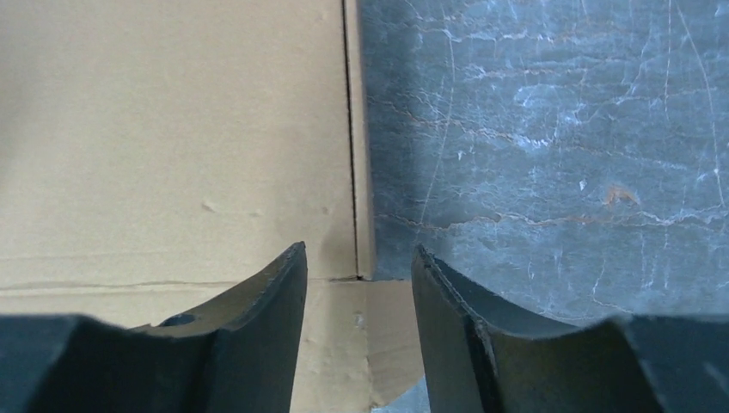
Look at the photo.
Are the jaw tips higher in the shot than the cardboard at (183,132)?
No.
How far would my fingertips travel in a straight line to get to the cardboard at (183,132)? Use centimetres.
That's about 9.7 cm.
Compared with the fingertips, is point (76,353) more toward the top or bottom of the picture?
Point (76,353) is closer to the bottom edge than the fingertips.
